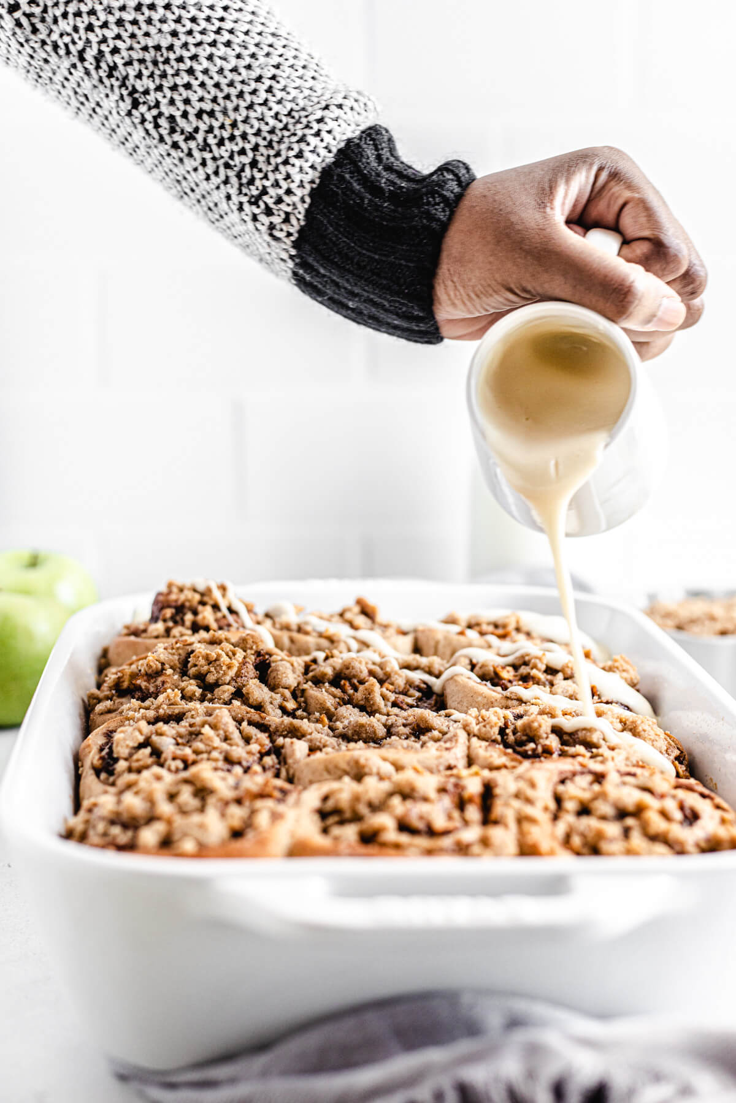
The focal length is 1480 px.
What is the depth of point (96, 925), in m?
0.389
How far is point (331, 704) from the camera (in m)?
0.502
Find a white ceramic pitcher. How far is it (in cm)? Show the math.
Position in the image: (625, 441)
Edge pixels: (587, 234), (605, 529)
Size in the image = sqrt((605 - 587)**2 + (529 - 234)**2) = 296 px
Physical size ~ 10.1 cm
Depth = focal length * physical size / size in the image = 1480 * 10.1 / 296 = 50.5 cm
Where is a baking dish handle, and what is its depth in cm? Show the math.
Position in the image: (444, 911)
Edge pixels: (205, 908), (686, 904)
Size in the image = sqrt((686 - 205)**2 + (908 - 904)**2) = 481 px
Physical size ~ 12.2 cm
Depth = focal length * physical size / size in the image = 1480 * 12.2 / 481 = 37.5 cm
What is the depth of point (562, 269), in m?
0.494
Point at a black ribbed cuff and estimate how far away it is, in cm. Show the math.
Position in the image: (378, 236)
Edge pixels: (370, 326), (385, 128)
Size in the image = sqrt((385 - 370)**2 + (326 - 128)**2) = 199 px
Physical size ~ 7.6 cm
Depth = focal length * physical size / size in the image = 1480 * 7.6 / 199 = 56.5 cm
